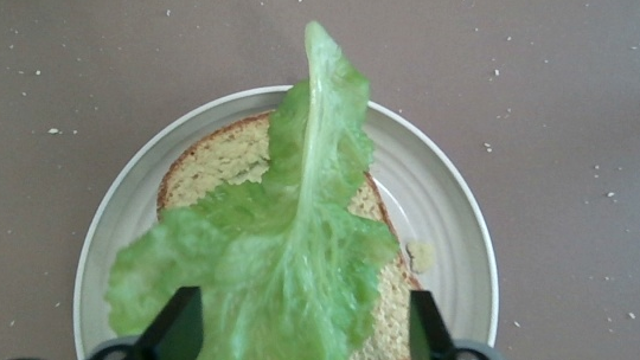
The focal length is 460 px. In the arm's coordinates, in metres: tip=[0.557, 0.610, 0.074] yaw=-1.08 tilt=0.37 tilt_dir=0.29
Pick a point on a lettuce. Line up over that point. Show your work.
Lettuce: at (277, 271)
Where the gripper would land: (308, 308)
Offset right in the picture ≈ -0.011 m
Offset up in the picture ≈ 0.014 m
Picture right, in the arm's axes = (cos(yaw), sin(yaw)) = (cos(-1.08), sin(-1.08)) = (0.471, -0.882)
Picture up, in the arm's axes = (-sin(yaw), cos(yaw)) = (0.882, 0.471)
Move = offset right × picture right + offset up × picture up = -0.011 × (0.471, -0.882) + 0.014 × (0.882, 0.471) = (0.007, 0.016) m
Goal = tip + move = (0.557, 0.610) + (0.007, 0.016) = (0.564, 0.626) m
Distance to move = √(0.007² + 0.016²) = 0.017 m
Lined up before the move (within 0.02 m)? 0.017 < 0.02, so yes
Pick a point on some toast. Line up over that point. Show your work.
Toast: at (224, 166)
Where the gripper would land: (308, 308)
Offset right in the picture ≈ -0.040 m
Offset up in the picture ≈ 0.062 m
Picture right, in the arm's axes = (cos(yaw), sin(yaw)) = (cos(-1.08), sin(-1.08)) = (0.471, -0.882)
Picture up, in the arm's axes = (-sin(yaw), cos(yaw)) = (0.882, 0.471)
Move = offset right × picture right + offset up × picture up = -0.040 × (0.471, -0.882) + 0.062 × (0.882, 0.471) = (0.036, 0.064) m
Goal = tip + move = (0.557, 0.610) + (0.036, 0.064) = (0.593, 0.674) m
Distance to move = √(0.036² + 0.064²) = 0.073 m
Lined up before the move (within 0.02 m)? 0.073 ≥ 0.02, so no
